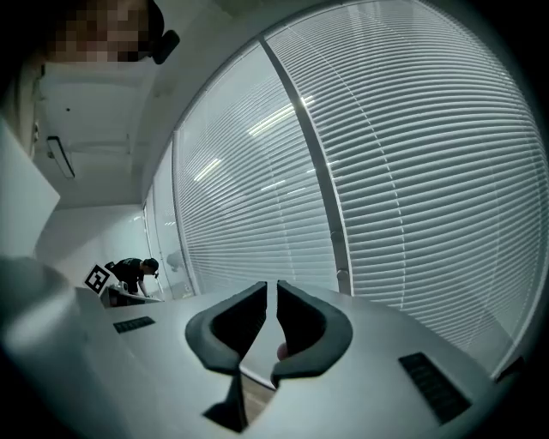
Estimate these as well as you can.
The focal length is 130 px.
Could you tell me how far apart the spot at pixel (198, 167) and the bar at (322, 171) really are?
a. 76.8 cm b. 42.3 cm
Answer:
a.
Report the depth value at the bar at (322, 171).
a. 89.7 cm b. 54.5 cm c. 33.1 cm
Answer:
c.
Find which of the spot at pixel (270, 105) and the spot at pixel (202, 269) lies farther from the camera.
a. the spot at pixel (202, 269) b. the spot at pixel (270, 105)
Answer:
a.
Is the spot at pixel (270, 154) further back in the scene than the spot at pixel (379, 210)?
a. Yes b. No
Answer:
a.
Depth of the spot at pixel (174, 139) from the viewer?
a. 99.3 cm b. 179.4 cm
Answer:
a.
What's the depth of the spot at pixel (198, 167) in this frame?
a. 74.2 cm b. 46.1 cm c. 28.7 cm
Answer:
a.
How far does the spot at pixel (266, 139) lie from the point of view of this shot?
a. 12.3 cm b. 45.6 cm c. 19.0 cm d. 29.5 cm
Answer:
b.
